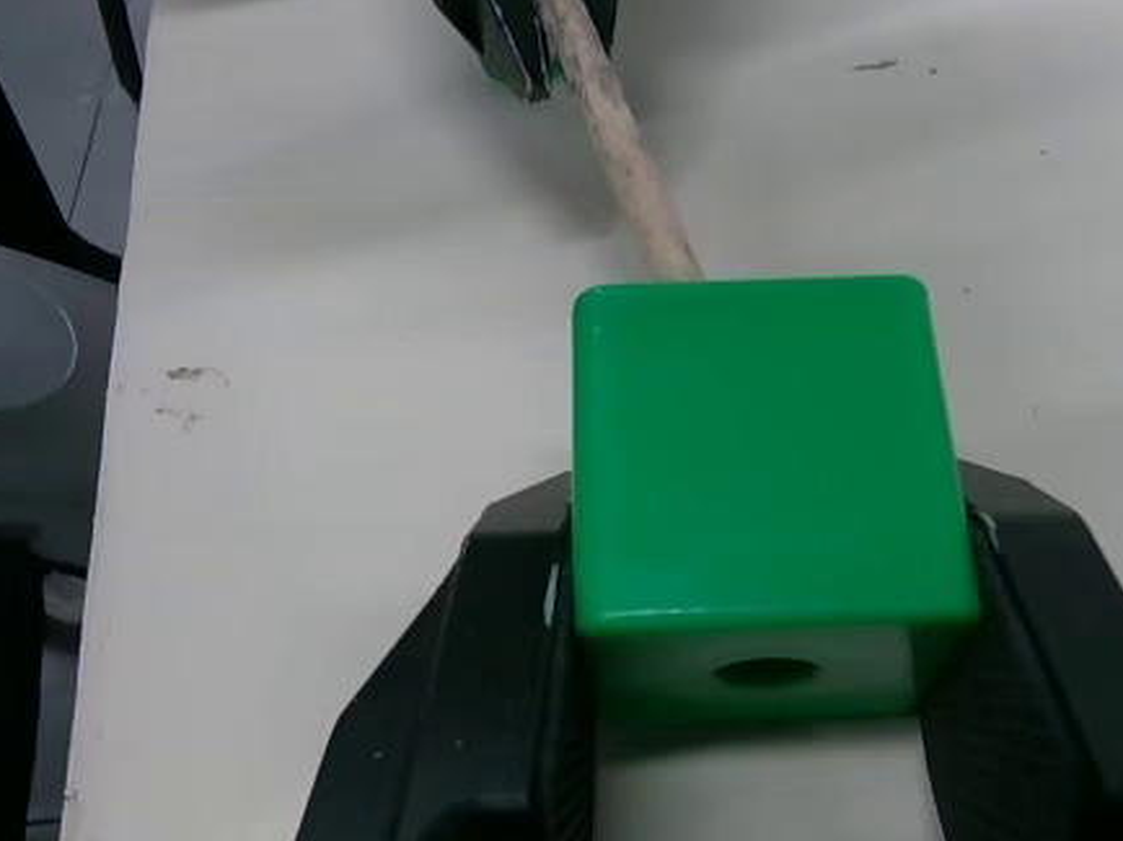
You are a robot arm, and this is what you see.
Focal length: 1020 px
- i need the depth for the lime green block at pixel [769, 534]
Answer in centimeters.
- 7.1 cm
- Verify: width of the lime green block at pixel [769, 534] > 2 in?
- nope
